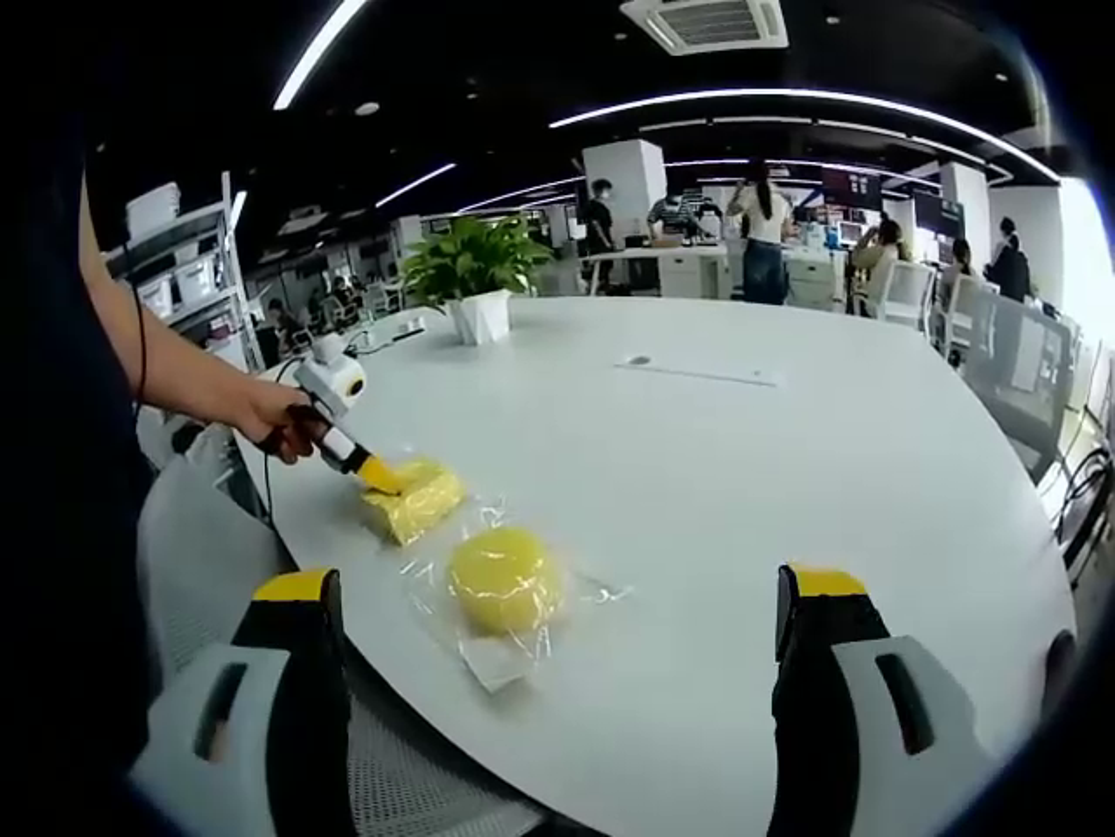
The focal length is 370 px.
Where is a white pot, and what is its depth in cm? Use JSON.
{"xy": [481, 321], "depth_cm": 88.9}
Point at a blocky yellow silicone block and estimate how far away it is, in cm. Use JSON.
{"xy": [401, 518], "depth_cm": 31.4}
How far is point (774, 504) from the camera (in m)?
0.292
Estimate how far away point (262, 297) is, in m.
4.328
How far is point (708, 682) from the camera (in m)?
0.164
